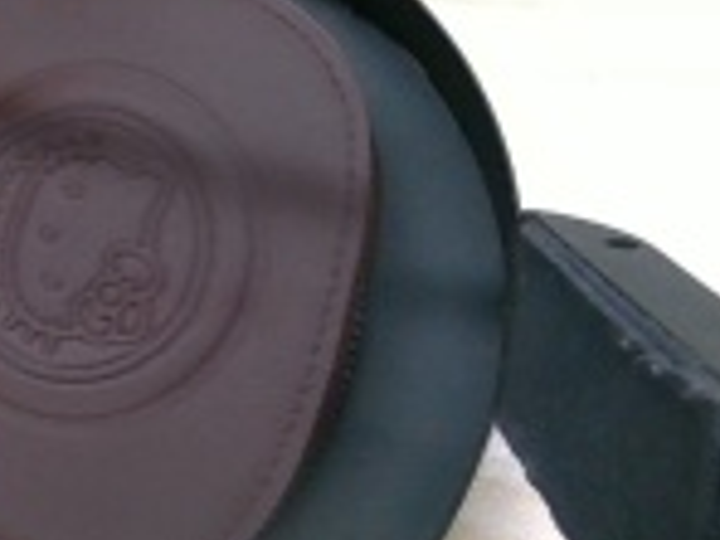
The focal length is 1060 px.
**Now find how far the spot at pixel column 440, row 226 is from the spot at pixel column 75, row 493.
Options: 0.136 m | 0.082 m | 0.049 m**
0.082 m

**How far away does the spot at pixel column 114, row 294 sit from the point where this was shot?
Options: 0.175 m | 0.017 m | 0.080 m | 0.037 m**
0.175 m

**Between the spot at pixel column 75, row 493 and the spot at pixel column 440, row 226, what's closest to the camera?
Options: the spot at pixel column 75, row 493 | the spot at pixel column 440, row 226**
the spot at pixel column 75, row 493

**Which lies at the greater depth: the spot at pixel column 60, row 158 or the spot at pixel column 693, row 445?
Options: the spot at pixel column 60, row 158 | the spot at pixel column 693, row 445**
the spot at pixel column 60, row 158

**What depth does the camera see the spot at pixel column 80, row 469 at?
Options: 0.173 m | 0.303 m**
0.173 m

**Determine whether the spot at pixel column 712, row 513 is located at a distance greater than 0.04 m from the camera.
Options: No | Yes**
Yes

